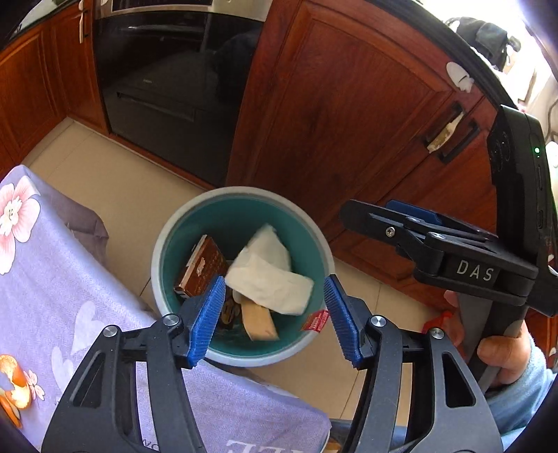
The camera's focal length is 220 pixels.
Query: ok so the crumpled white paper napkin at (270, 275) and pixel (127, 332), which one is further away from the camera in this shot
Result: the crumpled white paper napkin at (270, 275)
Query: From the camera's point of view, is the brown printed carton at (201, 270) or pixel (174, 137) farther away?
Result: pixel (174, 137)
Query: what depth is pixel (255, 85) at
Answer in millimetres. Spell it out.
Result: three hundred thirty-nine millimetres
